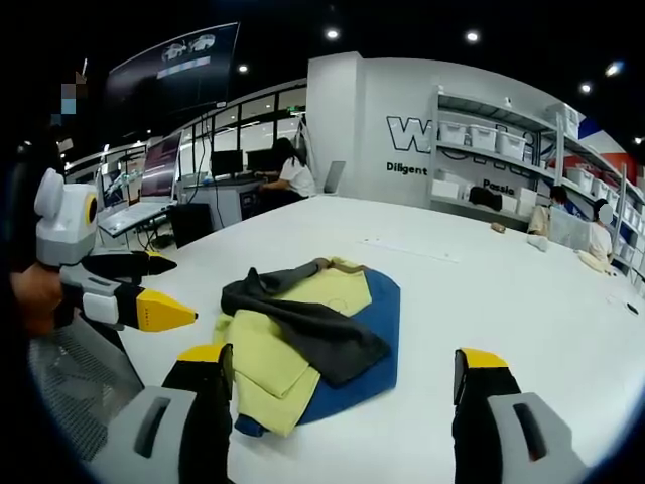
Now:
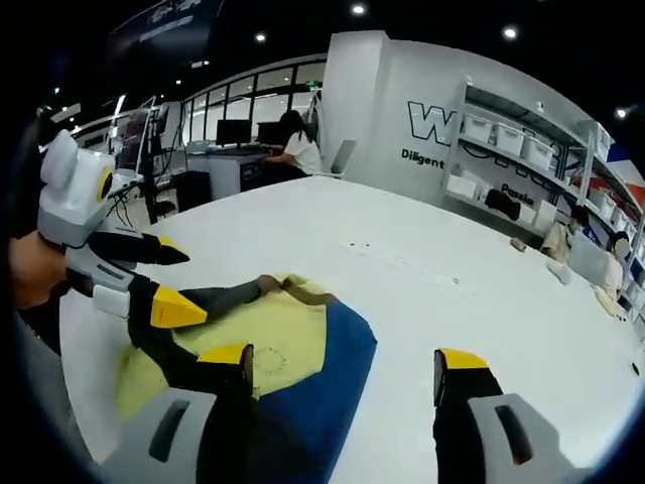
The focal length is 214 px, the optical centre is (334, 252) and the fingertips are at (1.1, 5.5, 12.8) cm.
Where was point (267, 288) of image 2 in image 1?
[322, 266]
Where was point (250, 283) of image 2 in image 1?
[309, 264]
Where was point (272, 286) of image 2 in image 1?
[324, 265]
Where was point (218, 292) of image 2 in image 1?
[285, 273]
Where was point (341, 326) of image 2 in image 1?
[375, 281]
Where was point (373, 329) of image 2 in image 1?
[396, 283]
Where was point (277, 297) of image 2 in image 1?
[328, 272]
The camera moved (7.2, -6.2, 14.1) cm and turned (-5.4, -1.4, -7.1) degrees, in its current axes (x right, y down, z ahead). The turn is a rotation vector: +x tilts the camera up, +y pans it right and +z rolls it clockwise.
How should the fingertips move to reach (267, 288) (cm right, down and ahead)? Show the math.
Same point in image 1: (322, 266)
Lens distortion: small
Corrected for the turn = (322, 266) rotated by (5.4, 1.4, 7.1) degrees = (327, 245)
Disparity in x = 327 − 267 = 60 px
Pixels from centre = 327 − 334 = -7 px
Depth = (focal length × move right − pixels from centre × move ahead) / disparity = (214 × 7.2 − (-7) × 14.1) / 60 = (1540.8 − (-98.7)) / 60 = 1639.5 / 60 = 27.3 cm
Right of the camera ≈ -9.0 cm
Down from the camera ≈ 4.9 cm
From the fingertips = (right, down, depth) − fingertips = (-9.0, 4.9, 27.3) − (1.1, 5.5, 12.8) = (-10.1, -0.6, 14.5) cm
Would closing now pinch that exact spot? no
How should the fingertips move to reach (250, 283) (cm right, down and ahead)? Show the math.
Same point in image 1: (309, 264)
Lens distortion: too large to triangulate
Estimated depth ≈ 26.0 cm
Right of the camera ≈ -10.9 cm
Down from the camera ≈ 4.1 cm
From the fingertips = (right, down, depth) − fingertips = (-10.9, 4.1, 26.0) − (1.1, 5.5, 12.8) = (-12.0, -1.4, 13.2) cm
Would closing now pinch that exact spot? no
